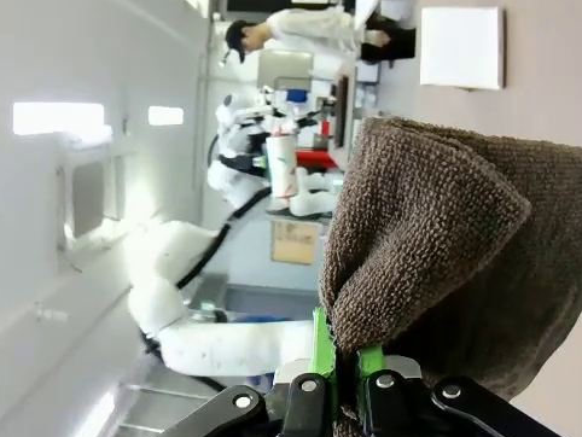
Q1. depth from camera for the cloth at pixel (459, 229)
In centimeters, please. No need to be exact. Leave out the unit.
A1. 11

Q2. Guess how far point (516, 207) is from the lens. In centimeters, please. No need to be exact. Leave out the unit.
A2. 10

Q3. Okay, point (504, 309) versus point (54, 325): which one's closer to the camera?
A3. point (504, 309)

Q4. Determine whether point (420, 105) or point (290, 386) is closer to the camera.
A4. point (290, 386)

